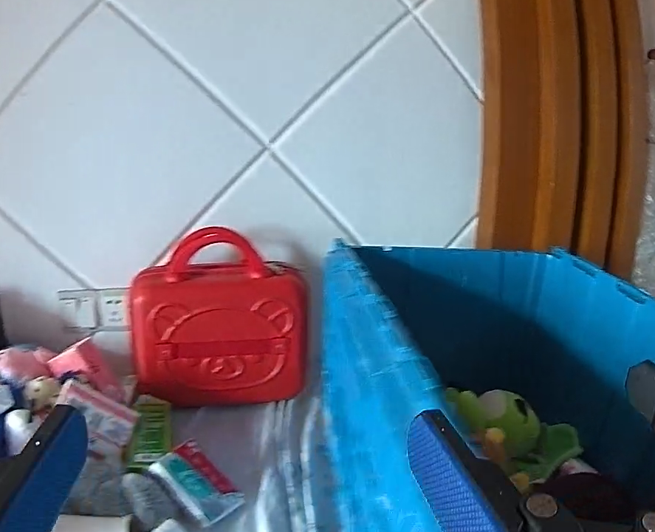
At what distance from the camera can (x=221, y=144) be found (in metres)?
0.782

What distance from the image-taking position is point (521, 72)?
2.619ft

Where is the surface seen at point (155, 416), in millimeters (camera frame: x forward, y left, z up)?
(618, 253, -227)

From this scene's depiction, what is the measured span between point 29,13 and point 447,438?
903 millimetres

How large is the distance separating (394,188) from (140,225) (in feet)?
1.639

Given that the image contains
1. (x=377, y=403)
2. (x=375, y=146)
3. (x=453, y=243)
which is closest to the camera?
(x=377, y=403)

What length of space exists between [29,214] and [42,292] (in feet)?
0.512

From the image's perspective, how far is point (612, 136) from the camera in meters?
0.865

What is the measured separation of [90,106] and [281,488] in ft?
2.306

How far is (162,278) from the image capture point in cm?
67.5

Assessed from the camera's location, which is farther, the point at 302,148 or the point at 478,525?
the point at 302,148

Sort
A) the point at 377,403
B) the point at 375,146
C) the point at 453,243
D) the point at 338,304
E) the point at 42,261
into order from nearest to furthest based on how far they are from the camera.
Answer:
the point at 377,403 → the point at 338,304 → the point at 42,261 → the point at 375,146 → the point at 453,243

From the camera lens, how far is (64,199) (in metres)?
0.717

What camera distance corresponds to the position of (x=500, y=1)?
747 mm

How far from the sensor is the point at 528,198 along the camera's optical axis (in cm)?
87.5

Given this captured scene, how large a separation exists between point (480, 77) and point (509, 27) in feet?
0.491

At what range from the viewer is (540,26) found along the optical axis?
779 millimetres

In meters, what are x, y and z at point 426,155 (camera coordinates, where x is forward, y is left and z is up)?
(0.906, -0.209, 0.226)

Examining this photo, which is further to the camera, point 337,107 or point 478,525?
point 337,107

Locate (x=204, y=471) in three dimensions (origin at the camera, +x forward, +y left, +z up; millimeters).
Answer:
(527, 151, -265)

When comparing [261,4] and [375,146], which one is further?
[375,146]

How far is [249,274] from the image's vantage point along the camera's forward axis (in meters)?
0.722

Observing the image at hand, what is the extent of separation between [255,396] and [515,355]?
0.459 metres
